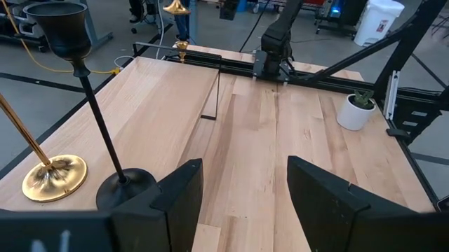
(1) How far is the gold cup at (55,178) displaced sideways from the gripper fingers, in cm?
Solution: 21.5 cm left.
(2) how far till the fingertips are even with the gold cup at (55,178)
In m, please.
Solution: Roughly 0.134 m ahead of the tips.
